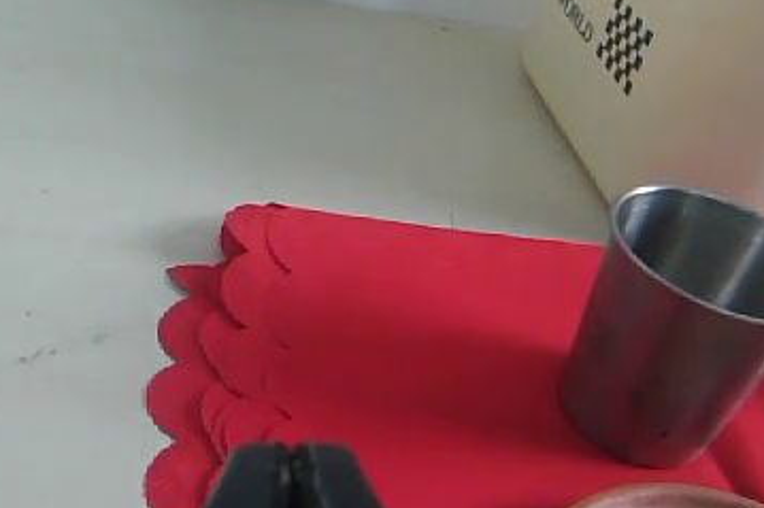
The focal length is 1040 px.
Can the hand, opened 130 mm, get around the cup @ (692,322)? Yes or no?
yes
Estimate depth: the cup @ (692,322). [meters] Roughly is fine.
0.33
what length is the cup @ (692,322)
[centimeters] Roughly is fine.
10
